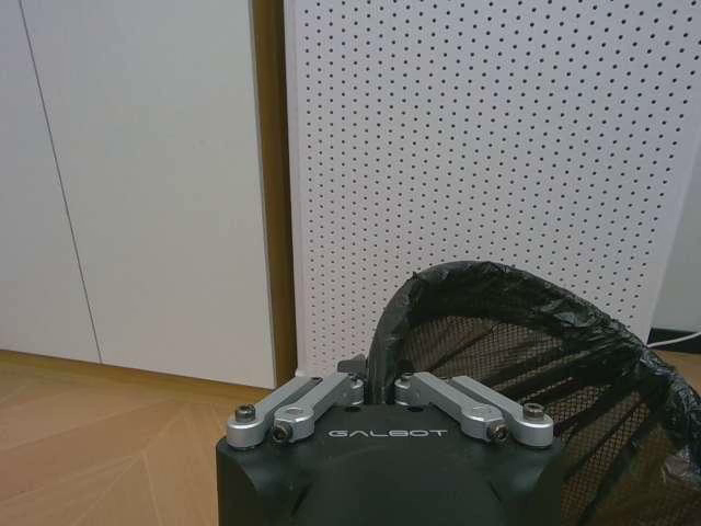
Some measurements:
Out of the point at [207, 392] and the point at [663, 207], which one is the farther away? Answer in a sentence.
Seen from the camera, of the point at [207, 392] and the point at [663, 207] the further one is the point at [207, 392].

Out of the point at [583, 206] and the point at [239, 207], which one is the farther away? Answer in a sentence.
Seen from the camera, of the point at [583, 206] and the point at [239, 207] the further one is the point at [239, 207].

How far away does the point at [386, 161] sit from the point where this was shot (inches)? Answer in a sentence.
Seen from the camera, the point at [386, 161] lies at a depth of 24.7 inches.

How far away does the point at [152, 102] sit from the point where this was shot (inches)? Answer in a sentence.
From the viewpoint of this photo, the point at [152, 102] is 27.2 inches away.

Is the point at [141, 89] more than 20 inches from where the picture was taken? (yes/no)
Yes

